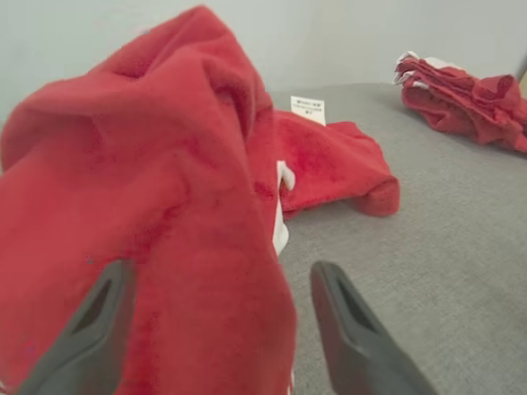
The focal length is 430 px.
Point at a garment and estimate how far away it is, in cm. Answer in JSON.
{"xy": [477, 109], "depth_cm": 41.2}
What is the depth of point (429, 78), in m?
0.45
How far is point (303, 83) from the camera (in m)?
0.72
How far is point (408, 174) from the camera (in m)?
0.34
